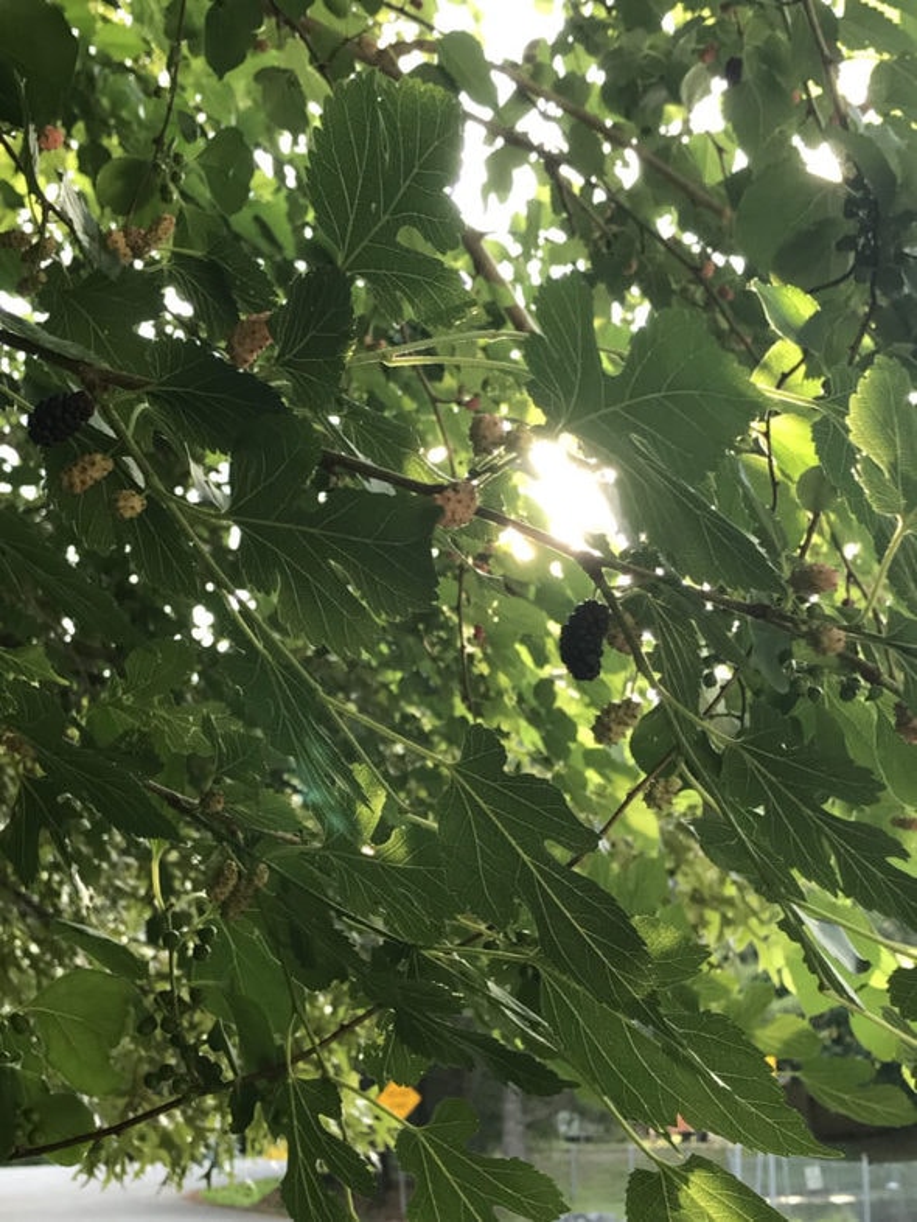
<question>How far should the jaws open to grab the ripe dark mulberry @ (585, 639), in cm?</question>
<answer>1.2 cm</answer>
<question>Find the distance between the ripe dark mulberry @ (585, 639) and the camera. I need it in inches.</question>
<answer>20.2 in</answer>
